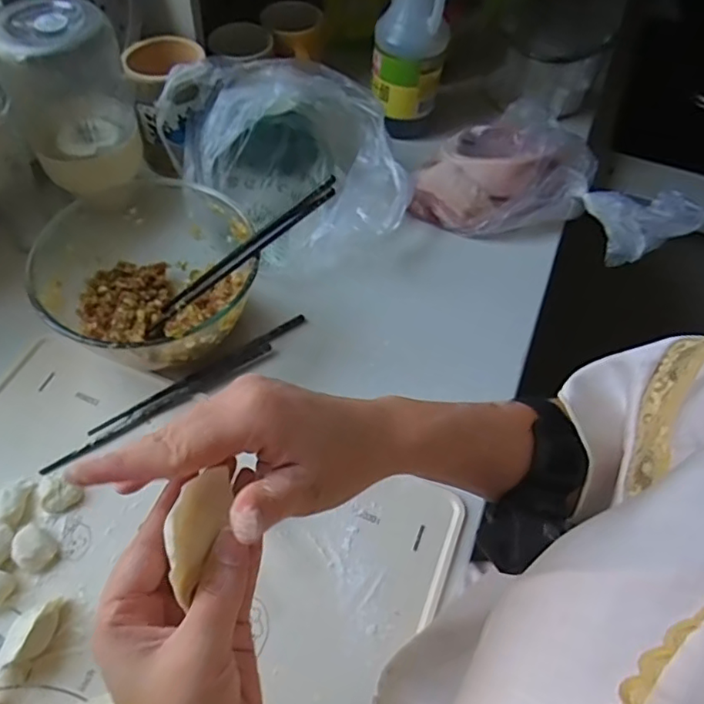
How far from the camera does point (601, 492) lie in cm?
34.0

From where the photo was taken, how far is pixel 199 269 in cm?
60.5

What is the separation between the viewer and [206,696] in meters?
0.210

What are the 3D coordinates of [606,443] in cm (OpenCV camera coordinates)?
(14.9, 5.5, 34.4)

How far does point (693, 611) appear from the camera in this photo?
0.177 metres

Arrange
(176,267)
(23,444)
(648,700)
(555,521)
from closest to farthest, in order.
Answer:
(648,700)
(555,521)
(23,444)
(176,267)

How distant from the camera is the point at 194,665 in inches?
8.32

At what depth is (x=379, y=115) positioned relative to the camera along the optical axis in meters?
0.666

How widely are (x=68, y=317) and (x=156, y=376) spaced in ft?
0.314

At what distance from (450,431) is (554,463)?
0.253ft

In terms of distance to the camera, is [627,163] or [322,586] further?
[627,163]

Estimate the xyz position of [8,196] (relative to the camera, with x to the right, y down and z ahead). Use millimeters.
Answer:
(-359, -161, 589)

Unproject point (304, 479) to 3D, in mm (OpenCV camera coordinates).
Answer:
(-21, 57, 249)

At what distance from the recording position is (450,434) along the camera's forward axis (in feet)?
0.976

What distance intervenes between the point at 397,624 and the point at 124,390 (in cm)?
32.4

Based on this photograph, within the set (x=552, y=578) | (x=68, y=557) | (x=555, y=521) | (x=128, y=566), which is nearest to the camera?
(x=552, y=578)

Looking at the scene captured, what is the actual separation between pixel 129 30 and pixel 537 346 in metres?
0.733

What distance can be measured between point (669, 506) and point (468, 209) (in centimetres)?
51.4

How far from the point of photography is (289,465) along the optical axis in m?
0.251

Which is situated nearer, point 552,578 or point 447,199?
point 552,578

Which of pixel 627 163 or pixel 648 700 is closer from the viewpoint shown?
pixel 648 700

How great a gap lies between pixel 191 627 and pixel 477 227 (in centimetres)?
55.5

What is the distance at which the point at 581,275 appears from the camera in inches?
35.67
